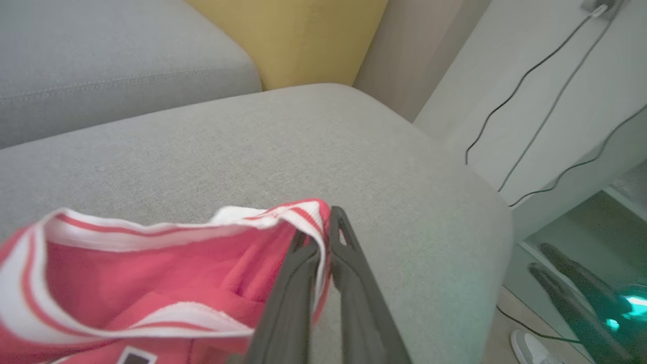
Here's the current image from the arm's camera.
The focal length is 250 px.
Q1. From the camera, how far is the spot at [308, 37] (cm)?
A1. 57.2 centimeters.

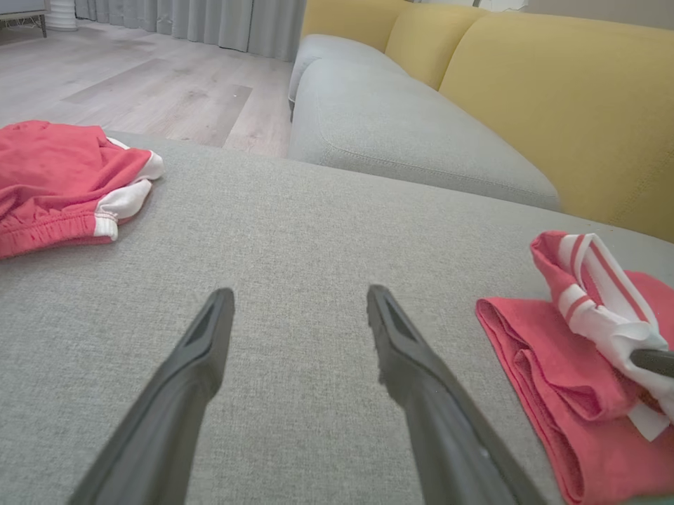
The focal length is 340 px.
Q2. From the camera, how far is the spot at [166, 114] (cm)?
A2. 150.3 centimeters.

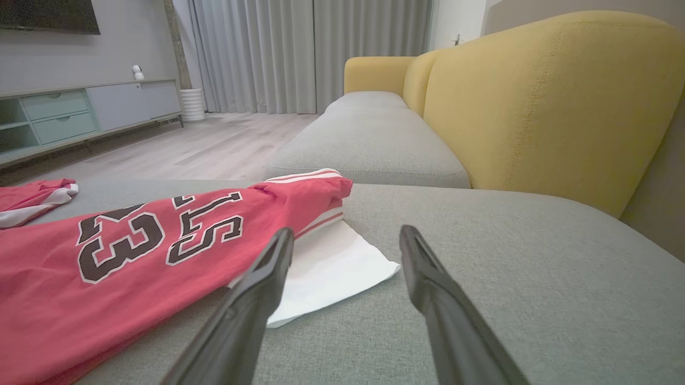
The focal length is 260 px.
Q3. From the camera, how far is the spot at [108, 297] (cm)?
A3. 20.9 centimeters.

